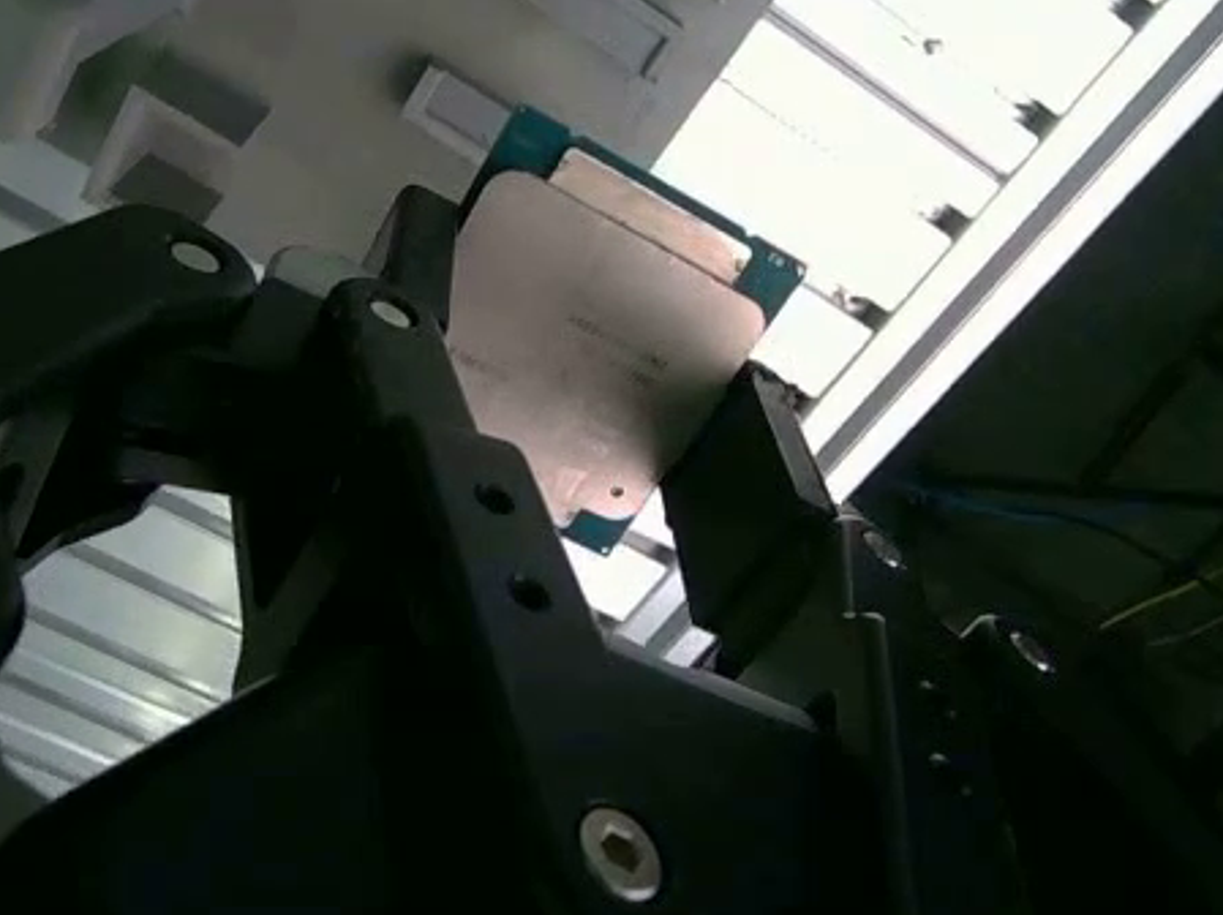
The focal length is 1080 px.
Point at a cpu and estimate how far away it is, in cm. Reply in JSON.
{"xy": [611, 314], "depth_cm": 14.0}
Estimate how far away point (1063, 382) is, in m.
1.298
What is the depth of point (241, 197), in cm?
34.0
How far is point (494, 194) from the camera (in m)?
0.134
